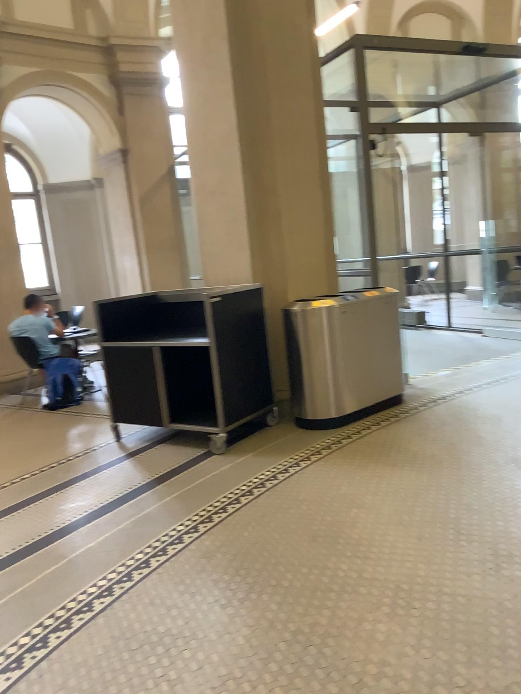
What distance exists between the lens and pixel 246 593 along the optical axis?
244 centimetres

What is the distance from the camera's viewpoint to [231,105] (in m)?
4.75

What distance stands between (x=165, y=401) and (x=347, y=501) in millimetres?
2182

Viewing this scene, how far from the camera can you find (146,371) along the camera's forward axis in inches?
195

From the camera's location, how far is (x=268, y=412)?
4.85 meters

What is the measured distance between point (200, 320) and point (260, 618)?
2.46 m

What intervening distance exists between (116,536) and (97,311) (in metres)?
2.25

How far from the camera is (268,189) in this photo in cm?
484

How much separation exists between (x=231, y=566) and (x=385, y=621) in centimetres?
78

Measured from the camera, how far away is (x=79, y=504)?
3.56 meters

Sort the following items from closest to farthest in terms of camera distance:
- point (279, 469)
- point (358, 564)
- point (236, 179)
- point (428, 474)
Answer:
point (358, 564)
point (428, 474)
point (279, 469)
point (236, 179)

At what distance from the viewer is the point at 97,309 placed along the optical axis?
4816 millimetres

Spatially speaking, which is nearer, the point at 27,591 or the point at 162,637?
the point at 162,637

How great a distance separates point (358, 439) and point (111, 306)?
2.27 metres

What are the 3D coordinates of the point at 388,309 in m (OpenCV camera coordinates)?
(1.04, -0.30, 4.76)

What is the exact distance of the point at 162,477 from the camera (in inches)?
153

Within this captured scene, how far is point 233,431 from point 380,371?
131 cm

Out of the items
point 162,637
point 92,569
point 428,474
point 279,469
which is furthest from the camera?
point 279,469

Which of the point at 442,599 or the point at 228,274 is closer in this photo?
the point at 442,599

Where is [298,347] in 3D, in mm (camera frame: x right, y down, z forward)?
(288, 16, 4504)

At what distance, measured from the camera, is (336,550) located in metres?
2.71

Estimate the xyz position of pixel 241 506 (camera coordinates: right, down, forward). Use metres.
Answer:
(-0.11, 0.92, 3.30)

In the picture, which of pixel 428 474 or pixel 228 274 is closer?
pixel 428 474
